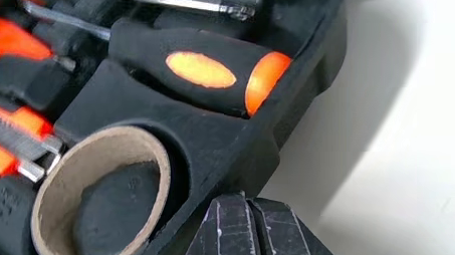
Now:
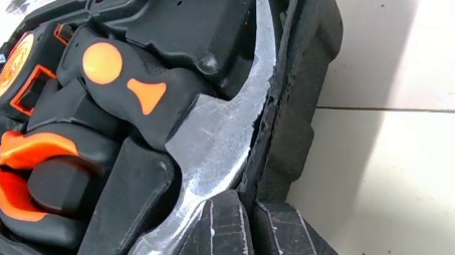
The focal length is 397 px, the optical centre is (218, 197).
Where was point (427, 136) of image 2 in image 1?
out of view
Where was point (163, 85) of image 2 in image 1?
out of view
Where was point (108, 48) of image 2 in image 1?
out of view
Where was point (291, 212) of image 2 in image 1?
on the gripper
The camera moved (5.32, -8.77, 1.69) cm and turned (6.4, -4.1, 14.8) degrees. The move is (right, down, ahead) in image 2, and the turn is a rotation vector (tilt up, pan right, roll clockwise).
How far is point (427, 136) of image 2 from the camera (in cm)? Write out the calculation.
Match in image 1: out of view, so can't triangulate
Estimated depth ≈ 13.6 cm
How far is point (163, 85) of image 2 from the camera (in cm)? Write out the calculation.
Match in image 1: out of view, so can't triangulate
Estimated depth ≈ 13.6 cm
